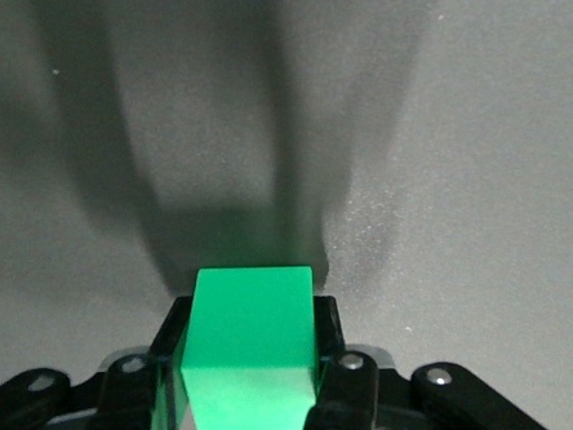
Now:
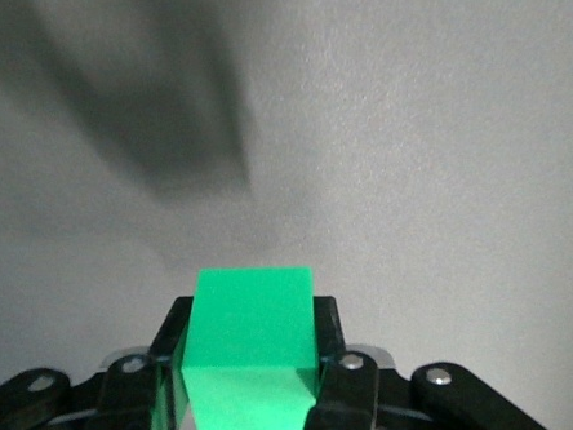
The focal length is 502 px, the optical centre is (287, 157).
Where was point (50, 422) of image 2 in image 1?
on the gripper
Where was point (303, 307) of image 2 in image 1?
moved
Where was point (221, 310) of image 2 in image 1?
moved
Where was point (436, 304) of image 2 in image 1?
out of view
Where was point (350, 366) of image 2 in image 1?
on the gripper
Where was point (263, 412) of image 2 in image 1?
moved
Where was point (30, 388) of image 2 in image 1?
on the gripper
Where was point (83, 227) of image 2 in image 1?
out of view
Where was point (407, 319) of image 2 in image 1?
out of view
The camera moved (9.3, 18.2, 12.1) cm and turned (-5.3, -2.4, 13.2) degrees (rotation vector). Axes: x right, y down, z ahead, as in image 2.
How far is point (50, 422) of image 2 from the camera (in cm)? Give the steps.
Same point in image 1: it moves with the camera, so can't triangulate
Depth by eye ≈ 10.4 cm
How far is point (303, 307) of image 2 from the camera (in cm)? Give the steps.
Same point in image 1: it moved, so can't triangulate
Depth by eye ≈ 13.9 cm
